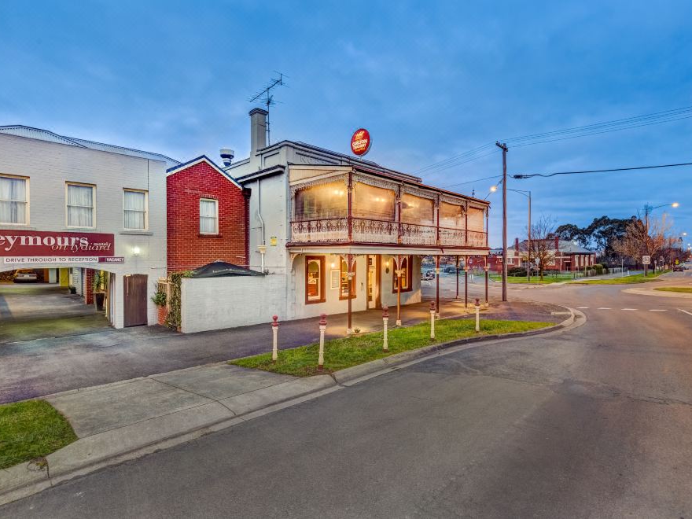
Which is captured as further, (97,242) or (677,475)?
(97,242)

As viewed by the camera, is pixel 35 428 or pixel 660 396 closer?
pixel 35 428

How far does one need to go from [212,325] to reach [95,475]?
9829 millimetres

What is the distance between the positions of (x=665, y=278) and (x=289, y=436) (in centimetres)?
5808

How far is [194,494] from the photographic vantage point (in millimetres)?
4307

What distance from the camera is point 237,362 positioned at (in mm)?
9672

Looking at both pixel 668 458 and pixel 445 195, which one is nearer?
pixel 668 458

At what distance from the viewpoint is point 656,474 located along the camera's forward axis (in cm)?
441

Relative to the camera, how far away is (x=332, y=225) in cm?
1624

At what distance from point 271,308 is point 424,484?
1263 centimetres

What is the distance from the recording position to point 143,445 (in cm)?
555

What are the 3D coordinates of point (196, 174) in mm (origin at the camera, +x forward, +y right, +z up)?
(17189, -6612, 3765)

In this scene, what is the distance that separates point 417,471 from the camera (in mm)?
4594

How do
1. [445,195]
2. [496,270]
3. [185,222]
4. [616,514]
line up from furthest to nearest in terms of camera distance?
[496,270] → [445,195] → [185,222] → [616,514]

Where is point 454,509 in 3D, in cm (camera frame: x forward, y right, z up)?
(386, 111, -255)

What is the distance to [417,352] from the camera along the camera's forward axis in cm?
1046

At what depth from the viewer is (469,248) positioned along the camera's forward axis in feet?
71.6

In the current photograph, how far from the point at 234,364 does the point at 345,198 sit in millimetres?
10629

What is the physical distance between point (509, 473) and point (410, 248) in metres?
13.1

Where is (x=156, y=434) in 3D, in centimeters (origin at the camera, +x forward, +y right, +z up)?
(581, -283, -262)

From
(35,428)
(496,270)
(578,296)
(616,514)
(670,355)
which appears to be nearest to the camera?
(616,514)

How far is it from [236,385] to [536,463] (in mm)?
5605

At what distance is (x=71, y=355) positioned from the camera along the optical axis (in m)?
10.7
